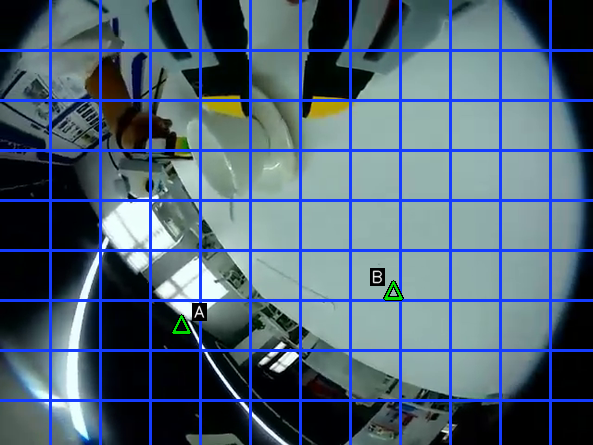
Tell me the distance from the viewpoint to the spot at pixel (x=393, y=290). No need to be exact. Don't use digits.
two hundred five millimetres
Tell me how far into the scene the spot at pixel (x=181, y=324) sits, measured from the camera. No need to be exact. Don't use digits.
three thousand eight hundred ninety-two millimetres
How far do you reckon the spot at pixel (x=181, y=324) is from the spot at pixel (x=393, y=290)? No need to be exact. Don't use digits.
five thousand five hundred twenty-one millimetres
